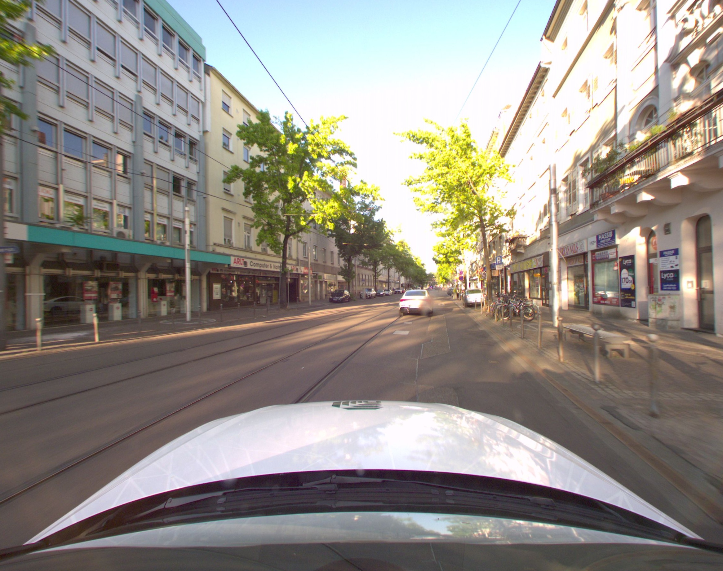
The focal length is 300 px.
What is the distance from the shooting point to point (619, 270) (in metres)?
12.5

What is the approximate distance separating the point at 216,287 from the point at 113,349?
14.5m

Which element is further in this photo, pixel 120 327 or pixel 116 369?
pixel 120 327

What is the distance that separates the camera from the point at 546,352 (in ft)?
23.3

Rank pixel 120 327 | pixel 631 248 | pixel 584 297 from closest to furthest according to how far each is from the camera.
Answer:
pixel 631 248, pixel 120 327, pixel 584 297

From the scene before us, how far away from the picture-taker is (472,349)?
7848 mm

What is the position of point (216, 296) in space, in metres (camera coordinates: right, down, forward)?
(-10.86, 0.84, 22.05)

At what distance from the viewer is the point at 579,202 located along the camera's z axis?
16.1m

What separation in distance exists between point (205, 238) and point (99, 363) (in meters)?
16.6

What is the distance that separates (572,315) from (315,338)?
1311cm

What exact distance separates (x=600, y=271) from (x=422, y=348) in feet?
37.6

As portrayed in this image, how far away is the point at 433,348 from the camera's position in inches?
310

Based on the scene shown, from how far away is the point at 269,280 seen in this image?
107 feet

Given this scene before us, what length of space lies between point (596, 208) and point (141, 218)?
72.5 feet

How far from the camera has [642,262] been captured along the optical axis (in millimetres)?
11435

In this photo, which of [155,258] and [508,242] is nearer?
[155,258]

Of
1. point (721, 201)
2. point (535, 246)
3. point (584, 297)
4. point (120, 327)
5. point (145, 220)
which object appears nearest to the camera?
point (721, 201)

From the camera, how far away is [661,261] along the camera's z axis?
10.3 metres

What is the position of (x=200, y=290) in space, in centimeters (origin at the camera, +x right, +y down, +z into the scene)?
(-1139, 33, 2078)

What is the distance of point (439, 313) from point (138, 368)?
1563 centimetres

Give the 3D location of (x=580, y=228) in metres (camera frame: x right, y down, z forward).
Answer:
(11.21, -2.91, 15.84)

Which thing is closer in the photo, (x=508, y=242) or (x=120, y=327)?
(x=120, y=327)

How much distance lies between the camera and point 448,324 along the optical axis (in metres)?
13.1
